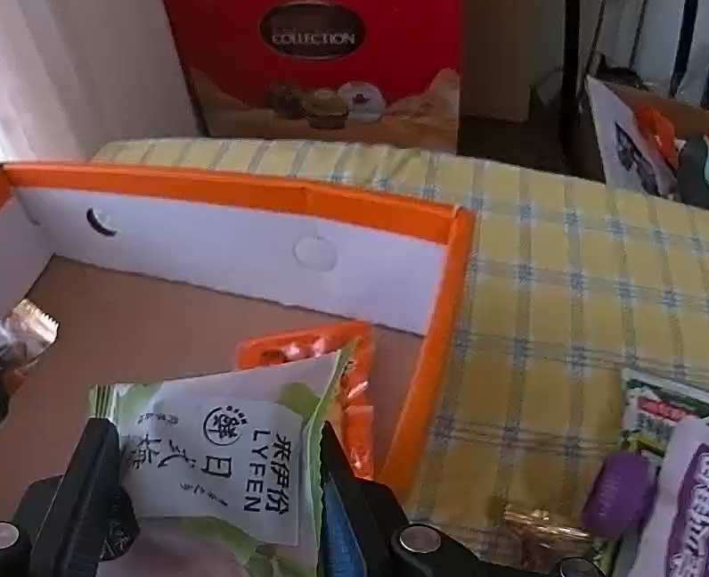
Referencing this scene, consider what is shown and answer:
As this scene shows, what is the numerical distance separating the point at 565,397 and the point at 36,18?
42.7 cm

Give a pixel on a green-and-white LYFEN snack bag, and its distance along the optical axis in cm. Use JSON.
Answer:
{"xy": [222, 467], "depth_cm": 10.3}

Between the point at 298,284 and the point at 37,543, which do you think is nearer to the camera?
the point at 37,543

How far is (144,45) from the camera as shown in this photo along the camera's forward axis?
1.443 feet

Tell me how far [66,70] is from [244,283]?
0.866 ft

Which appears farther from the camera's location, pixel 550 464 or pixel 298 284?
pixel 298 284

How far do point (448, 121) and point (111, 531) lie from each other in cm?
58.7

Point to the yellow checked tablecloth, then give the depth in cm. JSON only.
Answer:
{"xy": [623, 271], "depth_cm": 27.9}

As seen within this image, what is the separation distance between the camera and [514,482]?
20.8cm

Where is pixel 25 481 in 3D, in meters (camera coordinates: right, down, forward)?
(-0.144, 0.090, 0.204)

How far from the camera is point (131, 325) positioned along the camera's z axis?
261 mm

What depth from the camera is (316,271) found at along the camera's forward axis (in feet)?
0.791

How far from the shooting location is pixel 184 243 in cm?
25.4

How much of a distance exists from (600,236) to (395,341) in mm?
145

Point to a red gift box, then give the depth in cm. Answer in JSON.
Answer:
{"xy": [311, 39], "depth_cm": 55.3}

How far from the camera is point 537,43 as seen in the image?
2.842 feet

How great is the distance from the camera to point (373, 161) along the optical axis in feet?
1.101

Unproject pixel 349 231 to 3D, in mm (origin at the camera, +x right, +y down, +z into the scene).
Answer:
(-2, -23, 219)

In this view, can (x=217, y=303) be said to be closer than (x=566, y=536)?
No

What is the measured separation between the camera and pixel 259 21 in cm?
54.2
